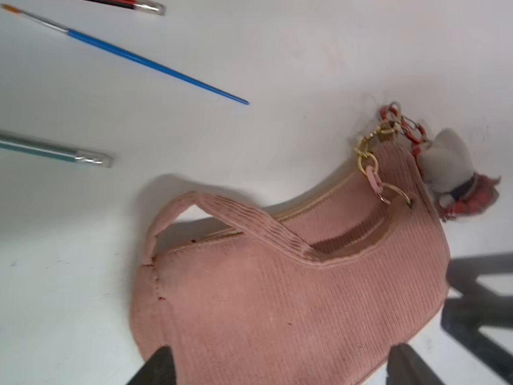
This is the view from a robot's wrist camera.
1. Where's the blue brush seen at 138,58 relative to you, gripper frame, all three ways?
Relative to the gripper's fingertips, the blue brush seen at 138,58 is positioned 0.104 metres left, 0.053 metres up and 0.178 metres forward.
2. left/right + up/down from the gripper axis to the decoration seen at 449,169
To center the decoration seen at 449,169 on the tool axis, the gripper moves 0.155 metres right and 0.047 metres down.
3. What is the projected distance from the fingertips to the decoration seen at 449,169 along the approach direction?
Along where the gripper points, the separation between its tips and the decoration seen at 449,169 is 0.216 metres.
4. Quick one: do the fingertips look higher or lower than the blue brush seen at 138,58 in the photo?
In the photo, the fingertips appear lower than the blue brush seen at 138,58.
